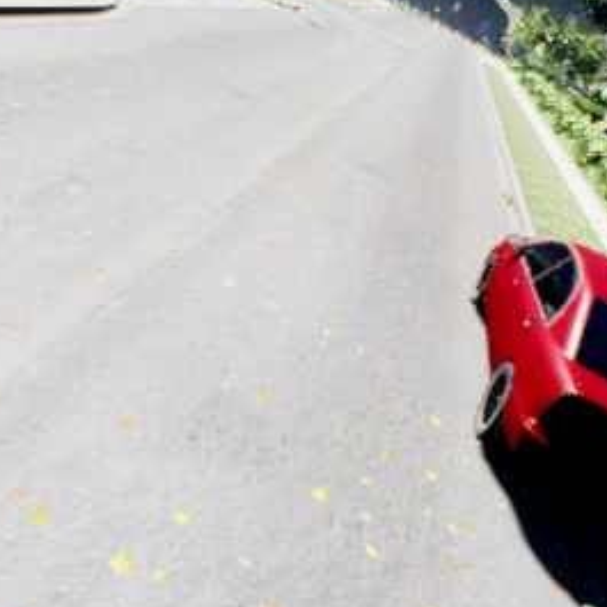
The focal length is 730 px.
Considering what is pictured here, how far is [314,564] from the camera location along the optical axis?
4584mm

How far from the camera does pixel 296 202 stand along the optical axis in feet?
30.4

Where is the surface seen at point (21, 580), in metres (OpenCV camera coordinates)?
(-1.25, 1.18, 3.65)

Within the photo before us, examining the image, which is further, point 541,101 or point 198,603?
point 541,101

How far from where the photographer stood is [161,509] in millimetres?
4346

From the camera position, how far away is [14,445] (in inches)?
165

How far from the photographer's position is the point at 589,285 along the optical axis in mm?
6460

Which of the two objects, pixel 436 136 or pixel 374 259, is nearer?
pixel 374 259

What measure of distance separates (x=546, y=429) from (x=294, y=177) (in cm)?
548

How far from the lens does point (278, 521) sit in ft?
15.5

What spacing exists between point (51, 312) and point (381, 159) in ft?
30.0

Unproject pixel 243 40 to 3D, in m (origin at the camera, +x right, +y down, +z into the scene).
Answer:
(-1.39, -6.26, 16.51)

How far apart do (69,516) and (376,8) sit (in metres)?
52.5

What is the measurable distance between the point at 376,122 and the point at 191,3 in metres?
5.70

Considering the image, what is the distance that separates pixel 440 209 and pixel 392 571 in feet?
27.6

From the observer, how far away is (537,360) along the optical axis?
6.05 metres

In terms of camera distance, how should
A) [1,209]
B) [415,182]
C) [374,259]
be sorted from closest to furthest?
[1,209] → [374,259] → [415,182]

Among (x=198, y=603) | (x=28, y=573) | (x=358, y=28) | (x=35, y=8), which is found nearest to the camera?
(x=28, y=573)

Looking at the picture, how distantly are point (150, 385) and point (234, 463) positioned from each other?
768mm

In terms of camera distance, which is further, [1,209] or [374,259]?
[374,259]

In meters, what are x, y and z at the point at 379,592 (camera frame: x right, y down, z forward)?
(0.45, 1.61, 4.67)

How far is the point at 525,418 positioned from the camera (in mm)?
5795

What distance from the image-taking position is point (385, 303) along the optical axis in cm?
806
